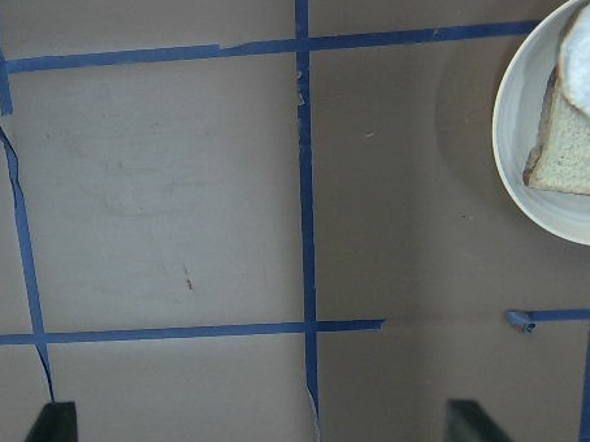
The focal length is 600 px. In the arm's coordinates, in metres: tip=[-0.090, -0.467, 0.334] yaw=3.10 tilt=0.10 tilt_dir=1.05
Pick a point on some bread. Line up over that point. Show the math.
Bread: at (576, 155)
Going straight down, the gripper lands at: (245, 186)
Offset right in the image ≈ 0.249 m
Offset up in the image ≈ 0.023 m
Image right, in the arm's axes = (cos(yaw), sin(yaw)) = (cos(3.10), sin(3.10)) = (-0.999, 0.042)
Image up, in the arm's axes = (-sin(yaw), cos(yaw)) = (-0.042, -0.999)
Move = offset right × image right + offset up × image up = 0.249 × (-0.999, 0.042) + 0.023 × (-0.042, -0.999) = (-0.250, -0.013) m
Goal = tip + move = (-0.090, -0.467) + (-0.250, -0.013) = (-0.340, -0.480) m
Distance to move = √((-0.250)² + (-0.013)²) = 0.250 m
Lined up before moving (within 0.02 m)? 0.250 ≥ 0.02, so no
